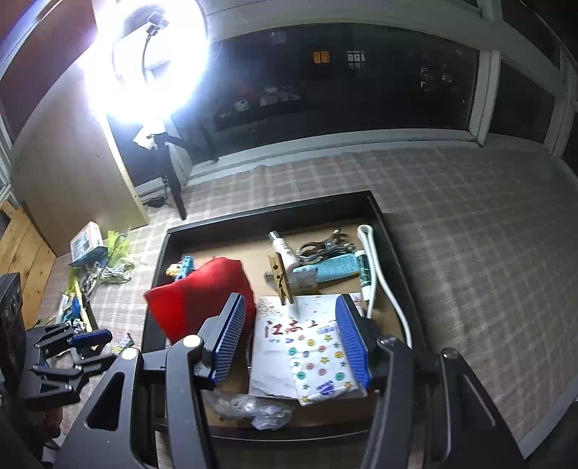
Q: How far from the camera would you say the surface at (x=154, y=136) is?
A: about 12.9in
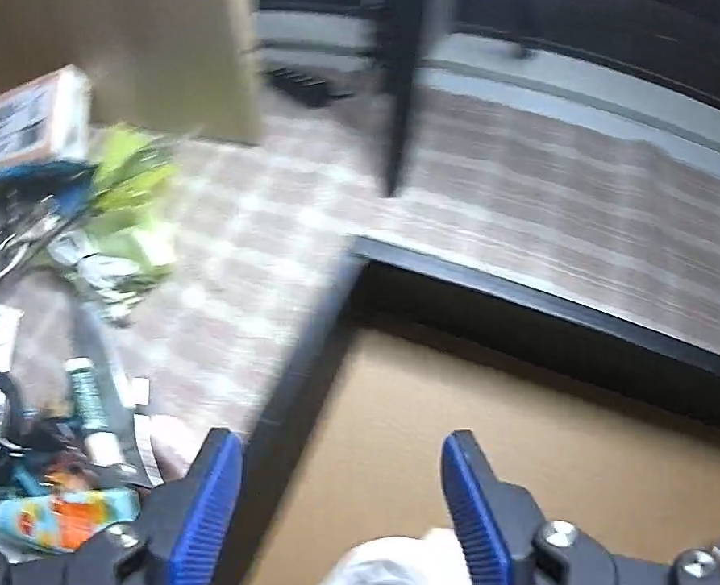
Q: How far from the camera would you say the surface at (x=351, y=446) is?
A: about 9.1in
